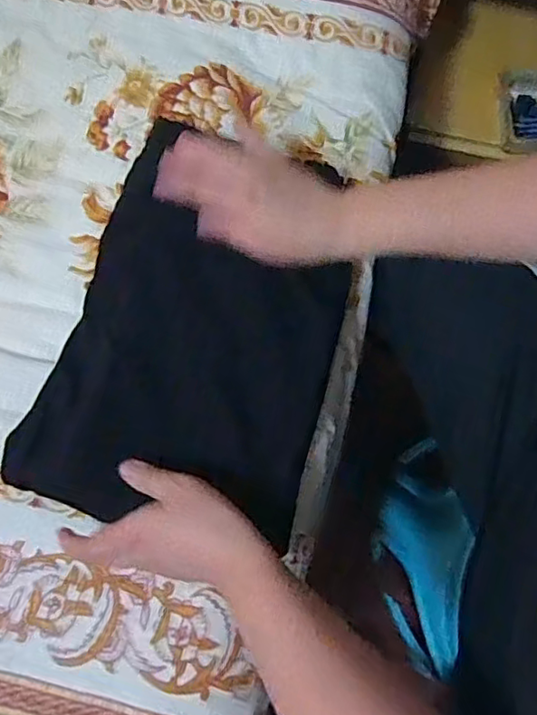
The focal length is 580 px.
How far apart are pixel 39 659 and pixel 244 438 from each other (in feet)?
0.734

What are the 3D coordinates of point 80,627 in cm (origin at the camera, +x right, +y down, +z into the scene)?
(-14.4, 19.5, 50.2)

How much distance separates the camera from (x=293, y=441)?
1.659 feet

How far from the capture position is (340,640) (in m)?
0.395

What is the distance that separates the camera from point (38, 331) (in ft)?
1.740

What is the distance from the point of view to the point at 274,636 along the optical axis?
1.299 feet

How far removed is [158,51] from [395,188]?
28.6 centimetres

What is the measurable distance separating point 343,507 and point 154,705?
1.673ft

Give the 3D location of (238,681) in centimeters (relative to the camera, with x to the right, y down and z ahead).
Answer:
(-2.2, 23.9, 51.4)

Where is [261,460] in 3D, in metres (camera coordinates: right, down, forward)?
(-0.005, 0.071, 0.497)

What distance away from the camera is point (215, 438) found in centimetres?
49.8

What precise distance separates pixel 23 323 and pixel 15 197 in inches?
4.71

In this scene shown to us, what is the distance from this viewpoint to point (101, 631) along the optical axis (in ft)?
1.645

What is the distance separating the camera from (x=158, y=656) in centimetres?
50.0

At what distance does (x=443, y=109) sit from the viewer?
696 mm

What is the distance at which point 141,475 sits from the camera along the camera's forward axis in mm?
461
